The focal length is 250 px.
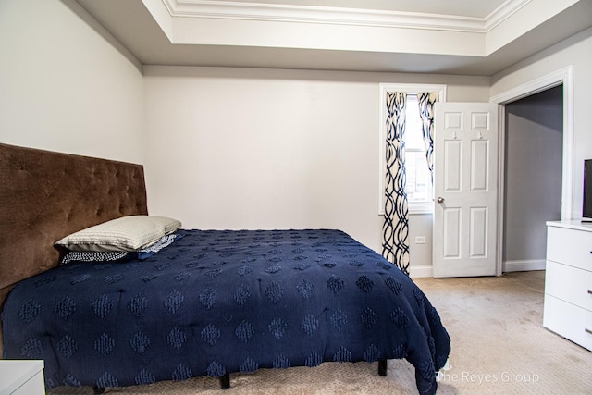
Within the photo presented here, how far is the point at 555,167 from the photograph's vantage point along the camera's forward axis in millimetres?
3416

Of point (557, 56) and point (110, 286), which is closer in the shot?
point (110, 286)

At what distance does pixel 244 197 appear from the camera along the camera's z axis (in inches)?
118

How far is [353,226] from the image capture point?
3.12m

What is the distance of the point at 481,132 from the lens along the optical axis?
311cm

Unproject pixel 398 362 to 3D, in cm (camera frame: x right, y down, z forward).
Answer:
(66, 106, 162)

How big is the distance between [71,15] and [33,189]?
1.41m

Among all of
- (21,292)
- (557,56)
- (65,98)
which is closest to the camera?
(21,292)

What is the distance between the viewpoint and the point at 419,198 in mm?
3311

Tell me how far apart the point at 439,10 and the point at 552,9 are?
879 millimetres

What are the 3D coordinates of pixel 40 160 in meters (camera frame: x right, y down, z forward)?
(-1.46, -0.21, 1.43)

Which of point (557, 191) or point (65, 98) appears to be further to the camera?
point (557, 191)

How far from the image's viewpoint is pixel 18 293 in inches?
46.4

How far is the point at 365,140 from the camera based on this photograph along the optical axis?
3121 mm

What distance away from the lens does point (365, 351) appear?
125 centimetres

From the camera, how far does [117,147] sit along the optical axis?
2.37 metres

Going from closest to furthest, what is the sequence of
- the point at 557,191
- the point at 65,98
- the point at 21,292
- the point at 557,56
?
the point at 21,292, the point at 65,98, the point at 557,56, the point at 557,191

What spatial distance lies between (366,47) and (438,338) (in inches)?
103

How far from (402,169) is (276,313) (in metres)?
2.52

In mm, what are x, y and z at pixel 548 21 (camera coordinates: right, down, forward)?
(2155, -1502, 2139)

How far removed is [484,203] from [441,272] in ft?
3.35

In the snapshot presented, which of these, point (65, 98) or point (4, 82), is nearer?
point (4, 82)

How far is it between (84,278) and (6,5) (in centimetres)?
160
